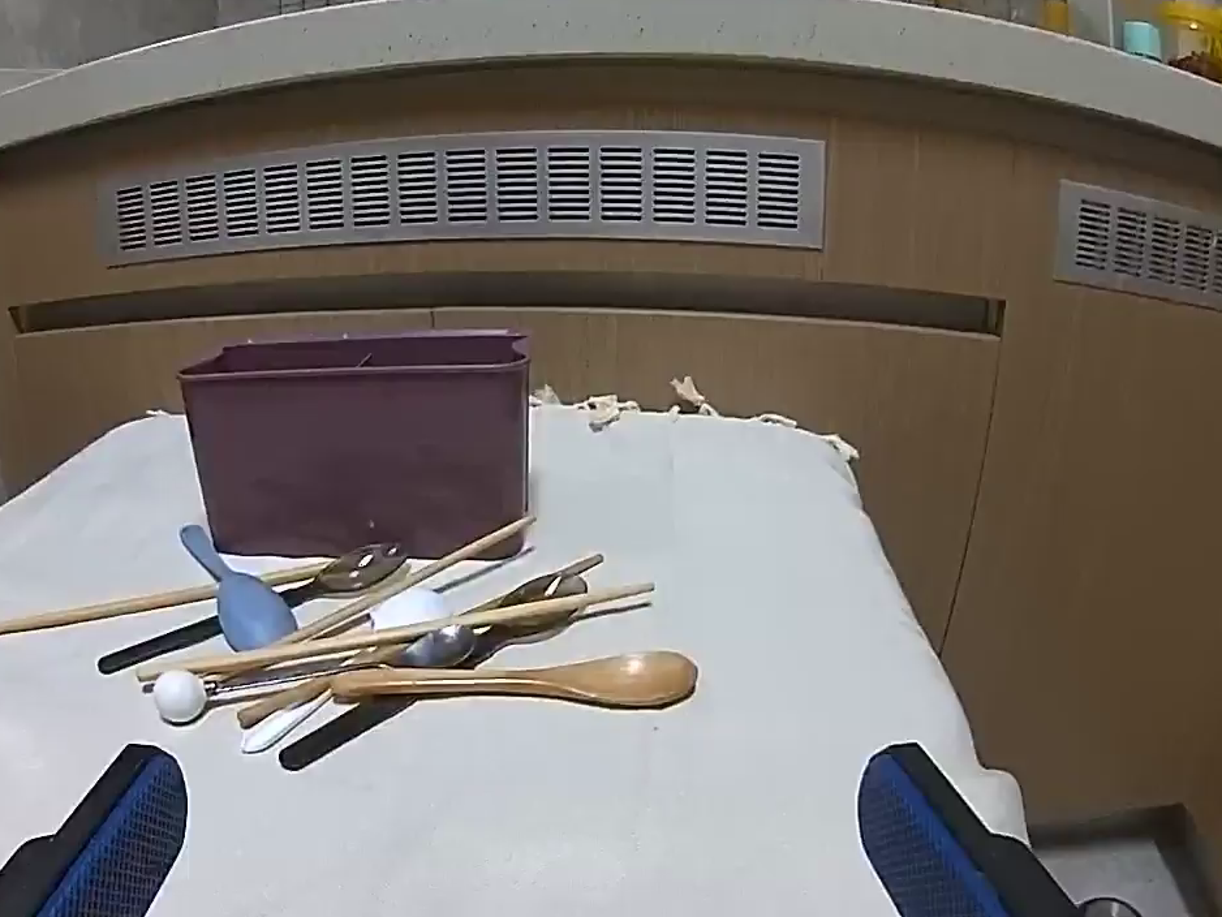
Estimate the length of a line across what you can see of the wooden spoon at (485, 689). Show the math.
Physical size ≈ 14.5 cm
Endpoints: (337, 699), (697, 676)
Size in the image = √((697 − 337)² + (699 − 676)²) = 361 px
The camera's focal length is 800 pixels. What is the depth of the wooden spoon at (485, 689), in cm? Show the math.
Depth = focal length × physical size / size in the image = 800 × 14.5 / 361 = 32.1 cm
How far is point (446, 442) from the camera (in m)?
0.40
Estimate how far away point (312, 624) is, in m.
0.37
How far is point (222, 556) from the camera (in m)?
0.43
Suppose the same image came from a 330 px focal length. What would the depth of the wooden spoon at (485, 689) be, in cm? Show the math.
Depth = focal length × physical size / size in the image = 330 × 14.5 / 361 = 13.3 cm
